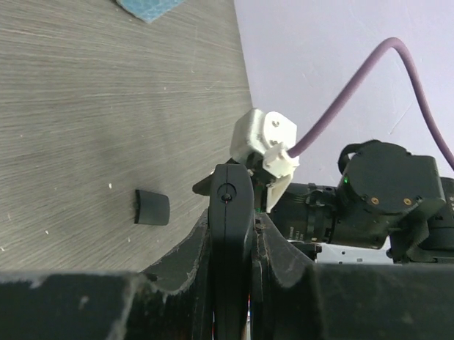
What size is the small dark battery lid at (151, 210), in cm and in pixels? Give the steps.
Physical size ≈ 3.7 cm
Endpoints: (151, 224), (153, 192)
Size in the image = √((153 - 151)² + (224 - 192)²) = 32 px
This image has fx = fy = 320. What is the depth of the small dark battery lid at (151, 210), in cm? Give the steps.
Distance from the camera = focal length · physical size / size in the image = 320 · 3.7 / 32 = 37.0 cm
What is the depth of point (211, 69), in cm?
58.4
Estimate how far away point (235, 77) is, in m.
0.694
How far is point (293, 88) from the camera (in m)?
0.774
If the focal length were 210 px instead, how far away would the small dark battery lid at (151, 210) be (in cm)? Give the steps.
Distance from the camera = focal length · physical size / size in the image = 210 · 3.7 / 32 = 24.3 cm
